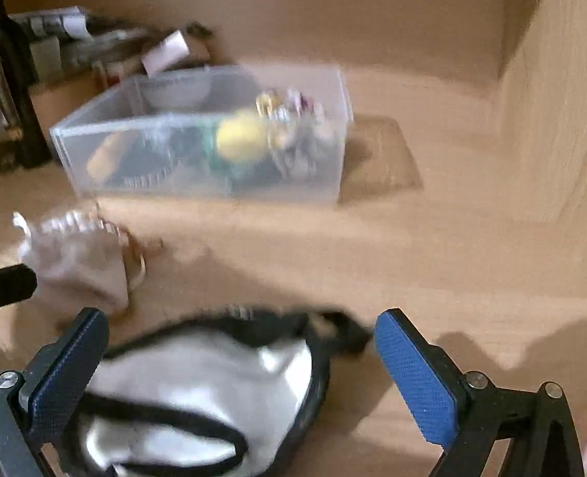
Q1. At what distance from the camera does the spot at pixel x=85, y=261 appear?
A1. 15cm

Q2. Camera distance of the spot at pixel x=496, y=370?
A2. 14cm

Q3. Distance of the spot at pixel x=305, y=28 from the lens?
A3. 36cm

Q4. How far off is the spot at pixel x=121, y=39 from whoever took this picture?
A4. 30cm

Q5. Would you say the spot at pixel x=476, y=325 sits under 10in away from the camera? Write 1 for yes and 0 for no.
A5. 1

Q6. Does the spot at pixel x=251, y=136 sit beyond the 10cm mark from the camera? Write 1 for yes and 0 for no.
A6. 1

